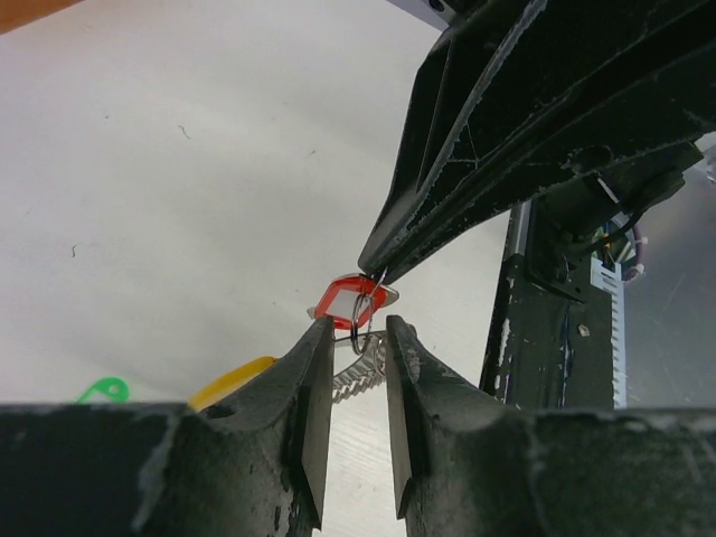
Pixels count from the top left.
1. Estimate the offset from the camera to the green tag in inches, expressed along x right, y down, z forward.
(-5.9, 2.8, 10.1)
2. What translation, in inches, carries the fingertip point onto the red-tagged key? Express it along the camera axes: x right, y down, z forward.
(-0.2, -0.4, 0.1)
